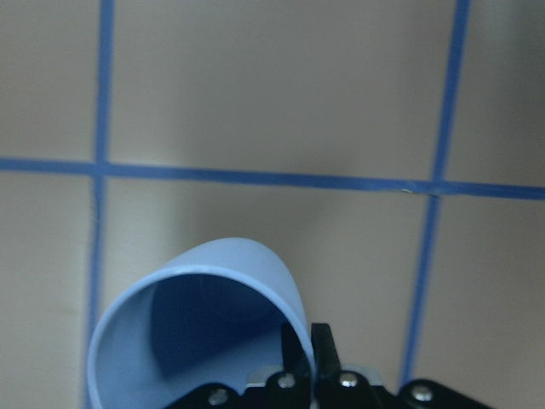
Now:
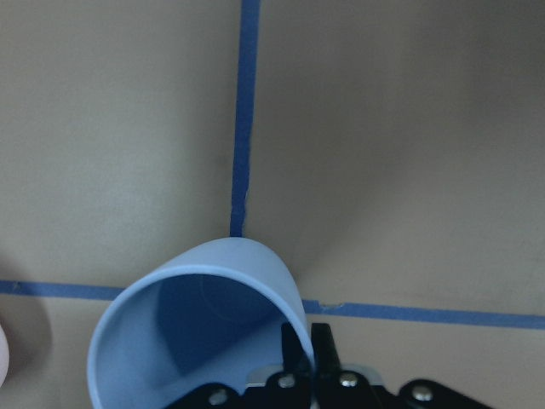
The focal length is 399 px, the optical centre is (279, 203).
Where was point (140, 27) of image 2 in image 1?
[349, 262]
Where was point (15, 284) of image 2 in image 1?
out of view
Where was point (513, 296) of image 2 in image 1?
out of view
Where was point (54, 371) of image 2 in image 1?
out of view
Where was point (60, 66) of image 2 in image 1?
hidden
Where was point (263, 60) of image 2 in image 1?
[432, 282]
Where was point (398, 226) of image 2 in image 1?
[520, 387]
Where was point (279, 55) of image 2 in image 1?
[444, 278]
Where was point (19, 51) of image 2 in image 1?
hidden
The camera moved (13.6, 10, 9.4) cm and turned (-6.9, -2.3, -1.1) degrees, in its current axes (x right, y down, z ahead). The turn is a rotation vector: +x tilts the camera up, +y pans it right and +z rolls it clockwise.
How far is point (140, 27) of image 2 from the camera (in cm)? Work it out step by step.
In image 1: (349, 262)
Lens distortion: small
Corrected for the turn = (349, 262) rotated by (6.9, 2.3, 1.1) degrees = (364, 215)
Disparity in x = 364 − 140 = 224 px
Pixels from centre = 364 − 279 = 85 px
Depth = (focal length × move right − pixels from centre × move ahead) / disparity = (399 × 13.6 − 85 × 9.4) / 224 = (5426.4 − 799) / 224 = 4627.4 / 224 = 20.7 cm
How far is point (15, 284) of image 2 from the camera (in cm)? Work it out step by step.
In image 1: out of view, so can't triangulate
Estimated depth ≈ 24.9 cm
